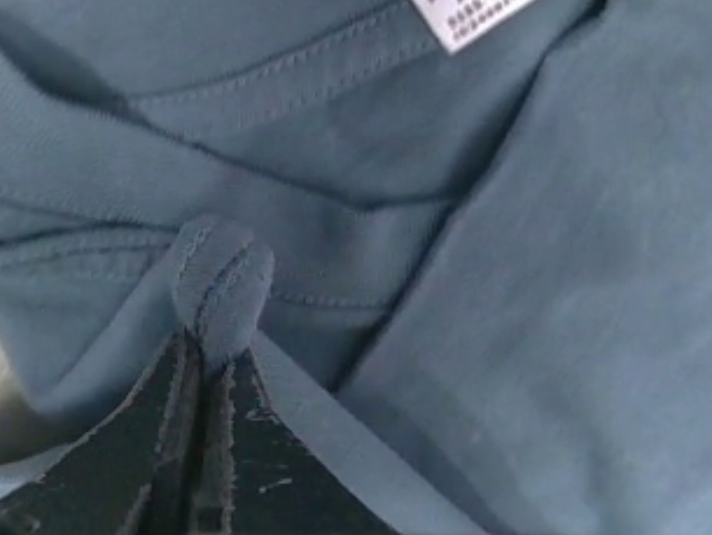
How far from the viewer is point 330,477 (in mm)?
90

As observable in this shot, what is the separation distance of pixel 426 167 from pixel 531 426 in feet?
0.241

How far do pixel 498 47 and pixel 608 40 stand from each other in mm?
19

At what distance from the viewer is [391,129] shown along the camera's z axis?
6.78 inches

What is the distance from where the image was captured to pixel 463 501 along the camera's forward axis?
9.05 inches

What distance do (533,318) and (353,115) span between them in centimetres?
6.1

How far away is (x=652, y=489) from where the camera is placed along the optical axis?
231 millimetres

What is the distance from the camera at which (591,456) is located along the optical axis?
8.80 inches

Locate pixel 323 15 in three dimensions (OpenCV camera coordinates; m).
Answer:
(-0.006, -0.044, 0.158)

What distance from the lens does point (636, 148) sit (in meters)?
0.179

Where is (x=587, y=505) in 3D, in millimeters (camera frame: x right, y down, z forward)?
(57, 59, 235)

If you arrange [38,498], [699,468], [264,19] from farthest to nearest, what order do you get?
1. [699,468]
2. [264,19]
3. [38,498]

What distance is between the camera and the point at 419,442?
0.217 metres

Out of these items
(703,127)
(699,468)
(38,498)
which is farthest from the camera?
(699,468)

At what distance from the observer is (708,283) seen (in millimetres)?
200

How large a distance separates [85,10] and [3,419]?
0.322 feet

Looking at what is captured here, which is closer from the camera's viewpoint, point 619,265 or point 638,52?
point 638,52

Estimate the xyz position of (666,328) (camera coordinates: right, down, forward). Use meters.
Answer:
(0.066, 0.013, 0.205)

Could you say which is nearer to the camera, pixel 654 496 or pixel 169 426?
pixel 169 426

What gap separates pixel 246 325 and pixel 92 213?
0.046 m

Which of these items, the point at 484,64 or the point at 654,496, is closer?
the point at 484,64

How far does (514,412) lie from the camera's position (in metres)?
0.214
